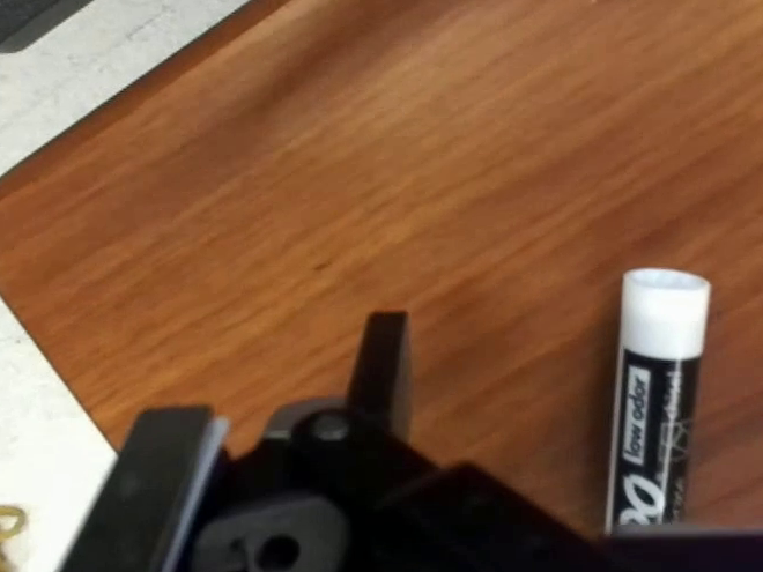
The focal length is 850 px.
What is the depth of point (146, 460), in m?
0.105
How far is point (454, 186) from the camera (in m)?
0.192
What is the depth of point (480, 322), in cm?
19.8
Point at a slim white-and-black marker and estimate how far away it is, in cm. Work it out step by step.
Location: (666, 294)
Endpoints: (615, 398), (693, 404)
Apparent size = sqrt((693 - 615)^2 + (404 - 398)^2) = 78 px
Actual size: about 1.6 cm
Distance from the camera = focal length * actual size / apparent size = 850 * 1.6 / 78 = 17.4 cm
